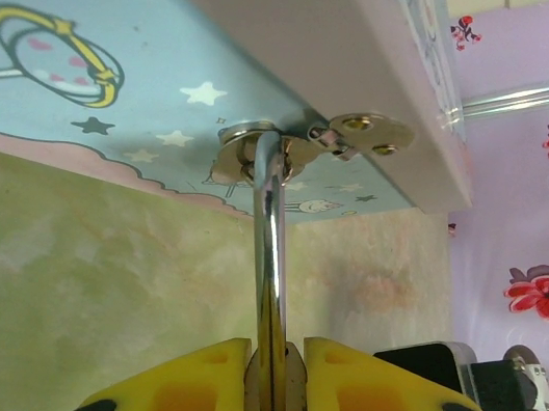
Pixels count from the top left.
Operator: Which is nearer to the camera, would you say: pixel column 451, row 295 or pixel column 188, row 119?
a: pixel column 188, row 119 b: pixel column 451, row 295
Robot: a: pixel column 188, row 119
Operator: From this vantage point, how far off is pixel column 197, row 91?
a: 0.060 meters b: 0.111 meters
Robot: a: 0.060 meters
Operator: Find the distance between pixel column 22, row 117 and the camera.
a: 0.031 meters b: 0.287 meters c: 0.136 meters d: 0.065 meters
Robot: d: 0.065 meters
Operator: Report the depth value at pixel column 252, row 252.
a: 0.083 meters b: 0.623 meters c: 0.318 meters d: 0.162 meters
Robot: d: 0.162 meters
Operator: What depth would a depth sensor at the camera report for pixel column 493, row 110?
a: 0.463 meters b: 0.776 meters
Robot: b: 0.776 meters
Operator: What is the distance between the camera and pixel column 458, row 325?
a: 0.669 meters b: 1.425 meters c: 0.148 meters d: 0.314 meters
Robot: a: 0.669 meters
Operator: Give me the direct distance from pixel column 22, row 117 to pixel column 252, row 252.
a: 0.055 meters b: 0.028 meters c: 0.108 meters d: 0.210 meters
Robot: c: 0.108 meters
